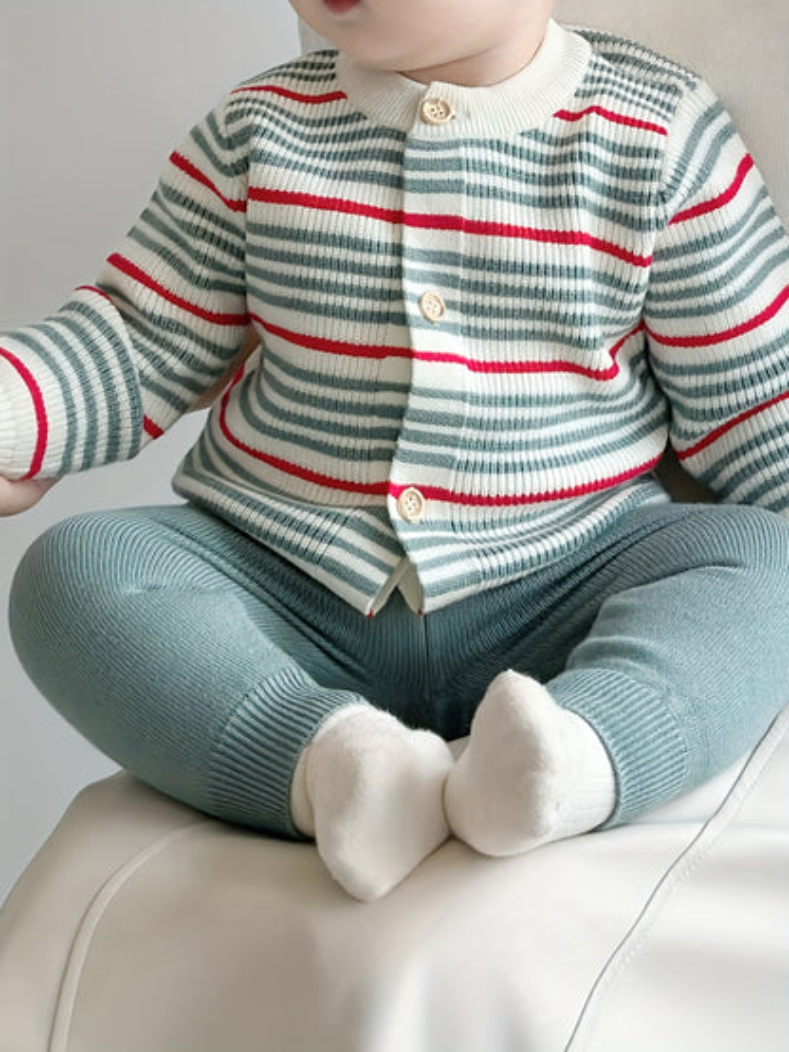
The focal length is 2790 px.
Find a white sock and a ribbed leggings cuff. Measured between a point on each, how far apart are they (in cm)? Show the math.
White sock: at (372, 798), depth ≈ 132.7 cm
Ribbed leggings cuff: at (270, 749), depth ≈ 139.9 cm
Offset in the image plane ≈ 5.5 cm
Depth offset = 139.9 − 132.7 = 7.2 cm
Total distance = √(offset in the image plane² + depth offset²) = √(5.5² + 7.2²) = 9.1 cm
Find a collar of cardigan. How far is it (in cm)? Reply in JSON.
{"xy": [475, 101], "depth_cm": 160.1}
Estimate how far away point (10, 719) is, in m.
2.103
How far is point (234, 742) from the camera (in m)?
1.413
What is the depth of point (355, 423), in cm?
160.4
